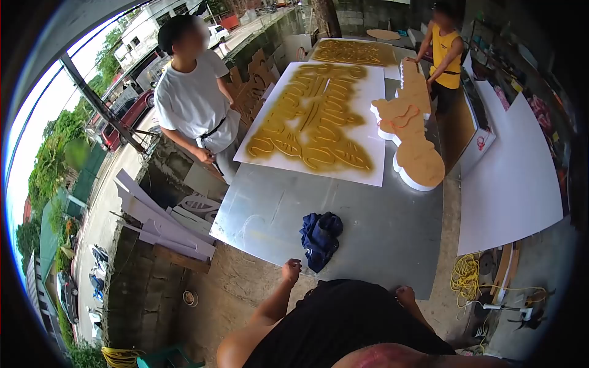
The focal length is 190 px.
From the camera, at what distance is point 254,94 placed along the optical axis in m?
2.08

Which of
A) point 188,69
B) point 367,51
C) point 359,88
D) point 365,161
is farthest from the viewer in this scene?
point 367,51

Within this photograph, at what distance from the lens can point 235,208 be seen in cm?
103.5

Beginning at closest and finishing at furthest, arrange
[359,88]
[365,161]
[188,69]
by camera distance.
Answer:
[188,69] < [365,161] < [359,88]

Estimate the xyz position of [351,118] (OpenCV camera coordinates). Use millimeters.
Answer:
(366, -418, 1151)

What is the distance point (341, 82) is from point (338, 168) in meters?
0.81

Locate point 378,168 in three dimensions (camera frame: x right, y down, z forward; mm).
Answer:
(456, -77, 964)

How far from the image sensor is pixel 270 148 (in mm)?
1163

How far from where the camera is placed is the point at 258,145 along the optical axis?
1193mm

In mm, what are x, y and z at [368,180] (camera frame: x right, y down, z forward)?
(382, -12, 946)

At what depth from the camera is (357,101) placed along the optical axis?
121.2 cm

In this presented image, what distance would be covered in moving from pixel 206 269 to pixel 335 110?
1875 millimetres

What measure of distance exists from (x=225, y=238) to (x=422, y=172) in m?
1.11

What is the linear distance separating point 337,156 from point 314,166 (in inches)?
5.64

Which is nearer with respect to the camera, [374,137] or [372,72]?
[374,137]

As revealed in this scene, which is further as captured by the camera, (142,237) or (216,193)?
(216,193)

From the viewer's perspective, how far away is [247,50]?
1804 mm

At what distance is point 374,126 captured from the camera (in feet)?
3.57

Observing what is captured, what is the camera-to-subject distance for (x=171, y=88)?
668 mm

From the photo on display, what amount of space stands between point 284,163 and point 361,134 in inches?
20.02

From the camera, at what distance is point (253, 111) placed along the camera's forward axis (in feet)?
6.88

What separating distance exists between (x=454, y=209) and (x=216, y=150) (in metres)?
2.25
